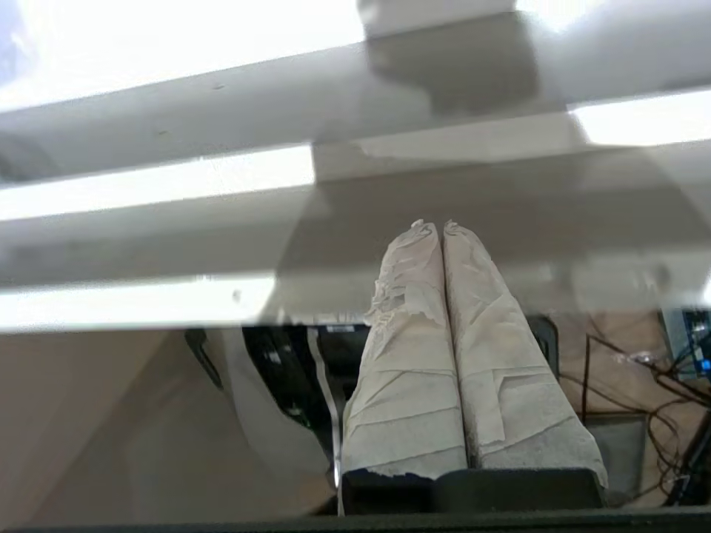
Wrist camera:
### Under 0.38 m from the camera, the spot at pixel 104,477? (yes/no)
no

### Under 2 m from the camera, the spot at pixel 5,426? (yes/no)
yes

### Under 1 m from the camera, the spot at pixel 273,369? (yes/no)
yes

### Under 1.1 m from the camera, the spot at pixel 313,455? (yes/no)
yes

